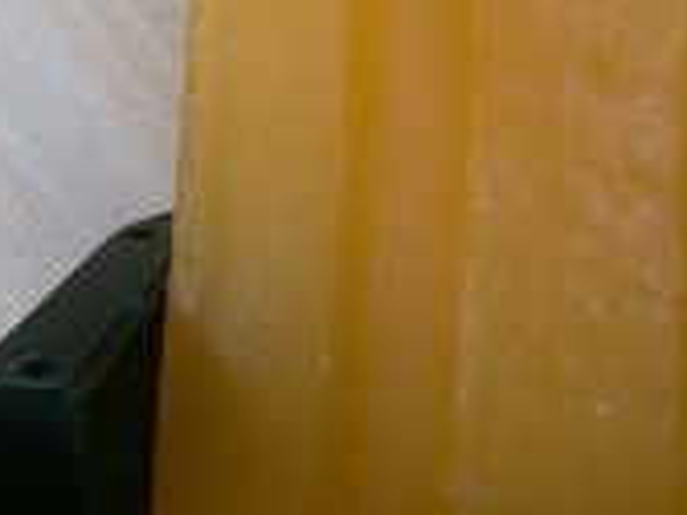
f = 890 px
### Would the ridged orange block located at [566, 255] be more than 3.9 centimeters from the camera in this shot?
yes

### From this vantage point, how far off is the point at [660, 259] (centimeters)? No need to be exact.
Roughly 7 centimeters.

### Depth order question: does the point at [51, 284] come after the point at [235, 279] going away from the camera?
yes

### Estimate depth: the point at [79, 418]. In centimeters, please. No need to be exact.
Close to 7 centimeters.

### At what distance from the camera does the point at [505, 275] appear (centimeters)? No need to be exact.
Depth: 7 centimeters.

